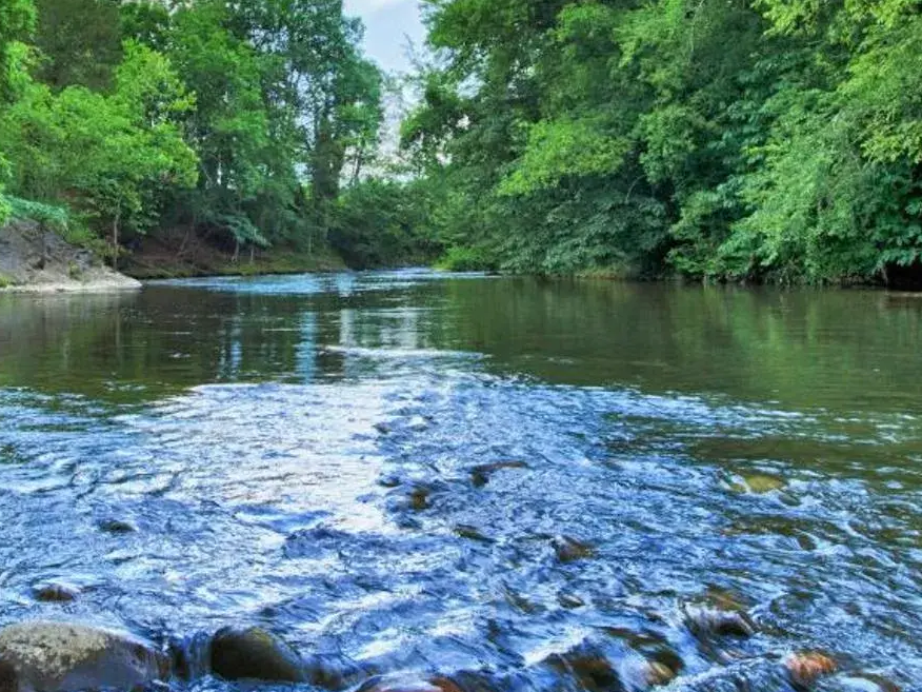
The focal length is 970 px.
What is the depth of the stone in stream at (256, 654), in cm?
313.5
